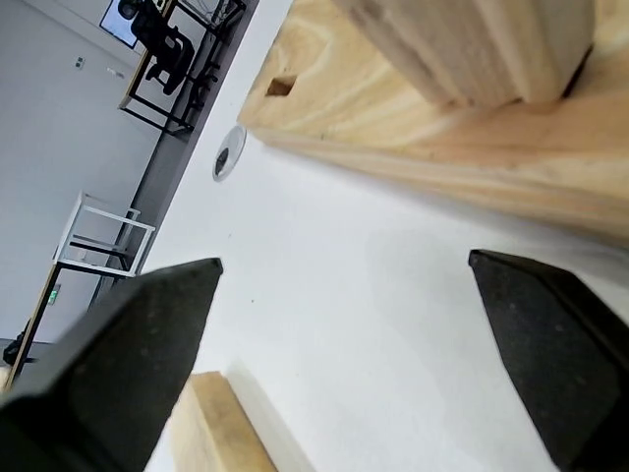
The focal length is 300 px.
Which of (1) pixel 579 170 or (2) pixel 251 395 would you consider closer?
(1) pixel 579 170

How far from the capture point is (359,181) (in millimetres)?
164

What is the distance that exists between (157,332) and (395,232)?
0.334ft

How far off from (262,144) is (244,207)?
6.3 cm

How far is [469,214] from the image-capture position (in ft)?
0.37

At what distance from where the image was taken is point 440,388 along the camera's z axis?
10.4 cm

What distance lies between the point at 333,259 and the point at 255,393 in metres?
0.09

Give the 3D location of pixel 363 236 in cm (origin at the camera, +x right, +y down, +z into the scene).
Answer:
(1.7, -0.8, 15.0)

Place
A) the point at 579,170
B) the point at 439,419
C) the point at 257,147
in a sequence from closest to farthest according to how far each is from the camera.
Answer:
the point at 579,170 < the point at 439,419 < the point at 257,147

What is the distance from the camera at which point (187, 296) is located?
0.252 feet

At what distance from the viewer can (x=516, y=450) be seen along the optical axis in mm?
86

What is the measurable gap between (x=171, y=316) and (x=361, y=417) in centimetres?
8.9

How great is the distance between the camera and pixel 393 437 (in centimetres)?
11.0

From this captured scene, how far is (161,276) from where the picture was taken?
0.228ft

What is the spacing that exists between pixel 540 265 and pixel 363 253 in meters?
0.08

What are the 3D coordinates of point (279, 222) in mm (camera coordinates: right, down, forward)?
(-34, -20, 208)

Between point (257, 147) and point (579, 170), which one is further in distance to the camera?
point (257, 147)

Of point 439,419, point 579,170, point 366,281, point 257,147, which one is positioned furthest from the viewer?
point 257,147

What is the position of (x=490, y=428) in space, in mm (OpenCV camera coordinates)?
(50, 54, 92)

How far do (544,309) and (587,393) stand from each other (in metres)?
0.02

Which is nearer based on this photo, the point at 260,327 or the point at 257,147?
the point at 260,327

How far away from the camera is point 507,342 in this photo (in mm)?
80

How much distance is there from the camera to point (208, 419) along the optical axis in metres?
0.16
